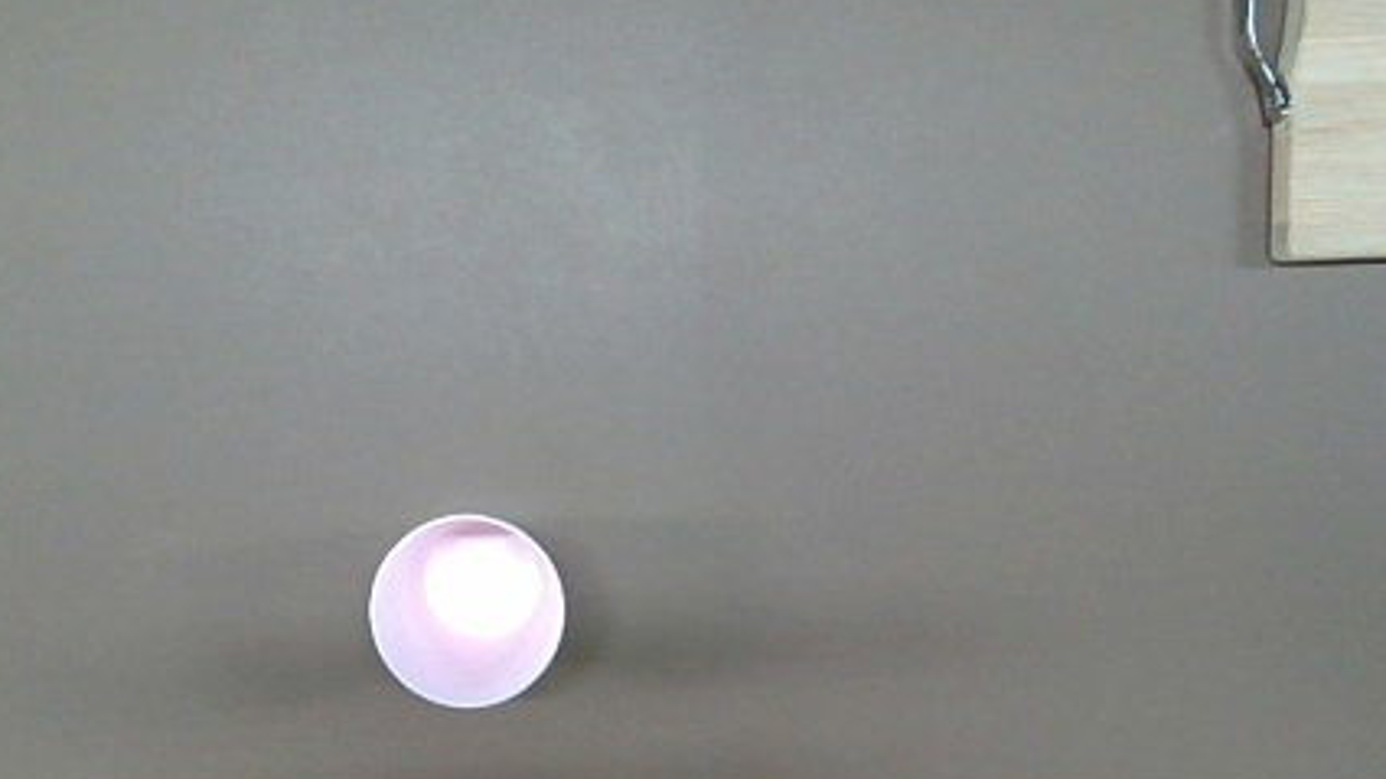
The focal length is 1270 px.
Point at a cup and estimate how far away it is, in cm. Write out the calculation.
Position in the image: (467, 607)
Endpoints: (370, 612), (565, 612)
Size in pixels = 565 − 370 = 195 px
Physical size ≈ 7.9 cm
Distance from the camera = focal length × physical size ÷ size in pixels = 1270 × 7.9 ÷ 195 = 51.5 cm
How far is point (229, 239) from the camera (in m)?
0.555
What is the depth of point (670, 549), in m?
0.575
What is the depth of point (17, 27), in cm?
54.2
